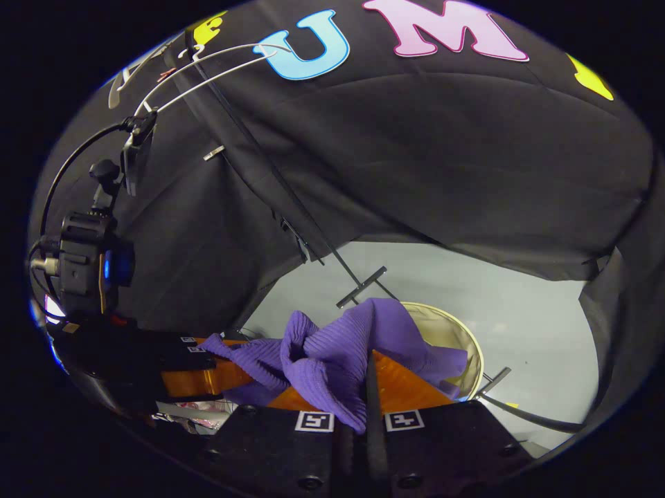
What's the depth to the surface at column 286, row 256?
In camera coordinates, the surface at column 286, row 256 has a depth of 1319 mm.
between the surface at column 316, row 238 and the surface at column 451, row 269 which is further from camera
Of the two, the surface at column 316, row 238 and the surface at column 451, row 269, the farther is the surface at column 316, row 238.
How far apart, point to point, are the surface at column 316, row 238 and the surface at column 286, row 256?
The surface at column 316, row 238 and the surface at column 286, row 256 are 275 mm apart.
